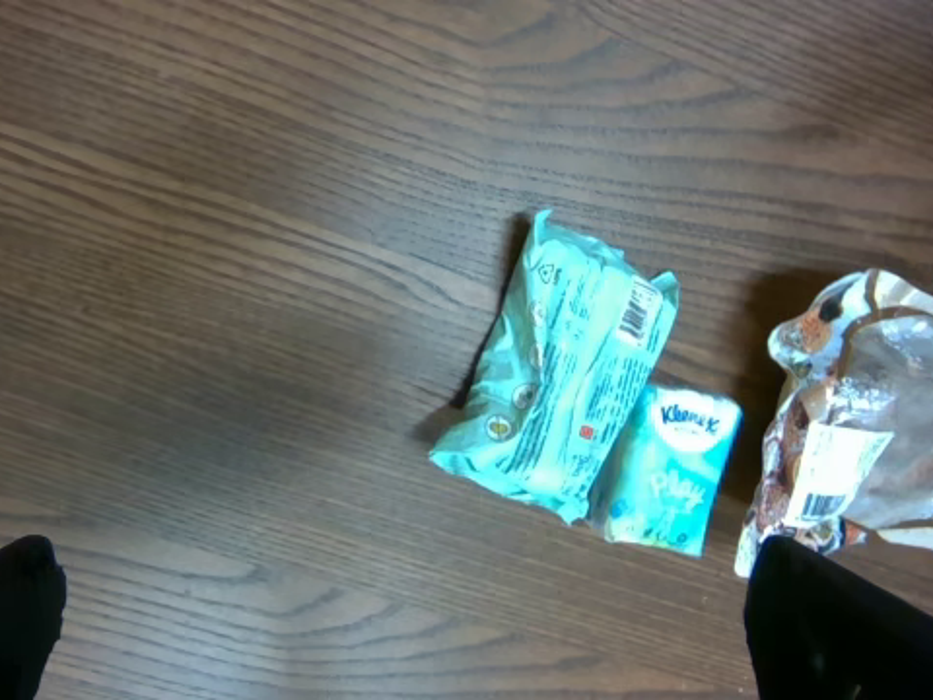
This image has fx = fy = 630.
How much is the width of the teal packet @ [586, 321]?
Close to 6.8 centimeters.
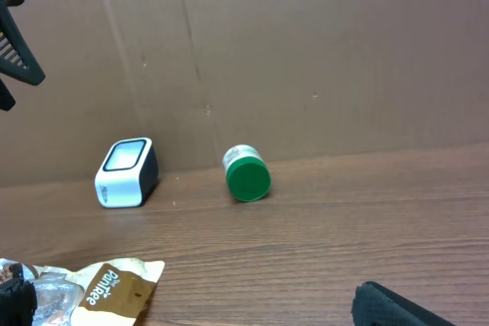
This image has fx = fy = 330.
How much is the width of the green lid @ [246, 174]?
Close to 6.5 centimeters.
